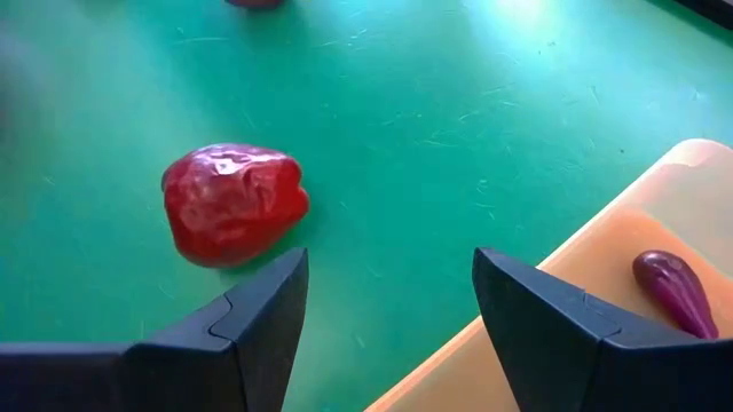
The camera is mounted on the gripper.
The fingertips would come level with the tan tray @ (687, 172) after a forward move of 16.4cm.
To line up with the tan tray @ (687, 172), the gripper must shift right.
